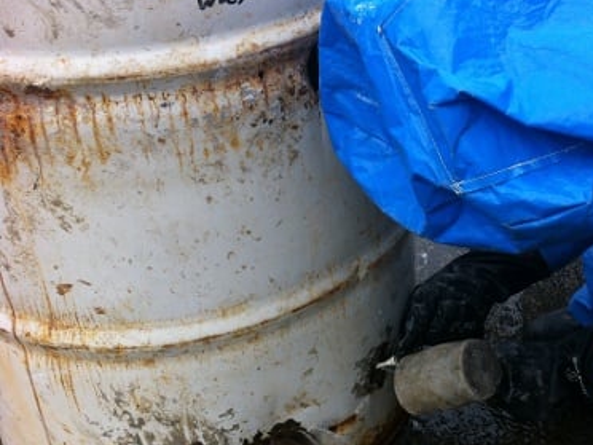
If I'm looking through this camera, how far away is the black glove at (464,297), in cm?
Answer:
Along the camera's viewing axis, the black glove at (464,297) is 197.3 centimeters out.
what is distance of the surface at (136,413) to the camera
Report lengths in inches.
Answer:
The surface at (136,413) appears at a camera distance of 68.1 inches.
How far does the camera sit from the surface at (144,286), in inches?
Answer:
Seen from the camera, the surface at (144,286) lies at a depth of 65.1 inches.
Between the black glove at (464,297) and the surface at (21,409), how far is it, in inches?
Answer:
The 3D distance between the surface at (21,409) and the black glove at (464,297) comes to 22.8 inches.
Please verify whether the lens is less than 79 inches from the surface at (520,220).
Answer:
yep
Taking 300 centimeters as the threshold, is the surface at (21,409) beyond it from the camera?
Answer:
nope
